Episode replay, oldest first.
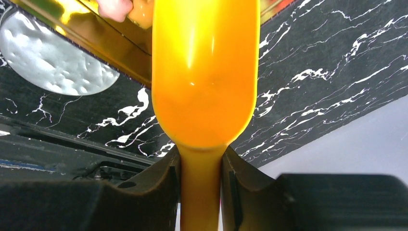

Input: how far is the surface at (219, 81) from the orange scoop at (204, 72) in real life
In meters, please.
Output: It comes to 0.01m.
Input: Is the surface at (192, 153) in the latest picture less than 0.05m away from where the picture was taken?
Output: No
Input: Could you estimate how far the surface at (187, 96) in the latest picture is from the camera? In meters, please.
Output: It's 0.12m away.
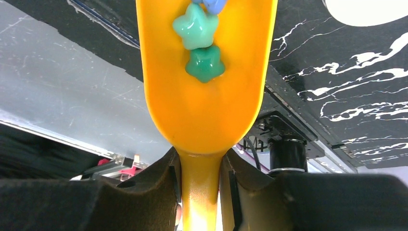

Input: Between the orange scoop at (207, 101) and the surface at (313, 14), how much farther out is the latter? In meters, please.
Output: The surface at (313, 14) is farther by 0.05m.
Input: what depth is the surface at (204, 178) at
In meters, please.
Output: Maybe 0.12m.
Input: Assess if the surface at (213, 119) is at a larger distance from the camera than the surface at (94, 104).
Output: No
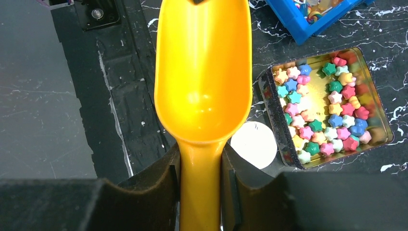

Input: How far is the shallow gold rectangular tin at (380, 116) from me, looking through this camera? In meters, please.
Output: Roughly 0.35m.
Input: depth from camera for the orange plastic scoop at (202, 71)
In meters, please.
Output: The depth is 0.14m.
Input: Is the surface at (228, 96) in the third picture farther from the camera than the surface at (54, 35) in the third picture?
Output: No
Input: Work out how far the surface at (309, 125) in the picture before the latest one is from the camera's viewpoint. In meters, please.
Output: Somewhere near 0.34m.
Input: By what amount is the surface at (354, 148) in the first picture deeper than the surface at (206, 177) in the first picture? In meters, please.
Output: 0.33m, approximately.
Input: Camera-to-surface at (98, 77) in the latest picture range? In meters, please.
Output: Roughly 0.36m from the viewpoint.
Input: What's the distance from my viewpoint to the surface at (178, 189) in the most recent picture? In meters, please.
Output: Around 0.11m.
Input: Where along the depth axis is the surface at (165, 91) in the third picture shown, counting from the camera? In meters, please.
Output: About 0.12m.
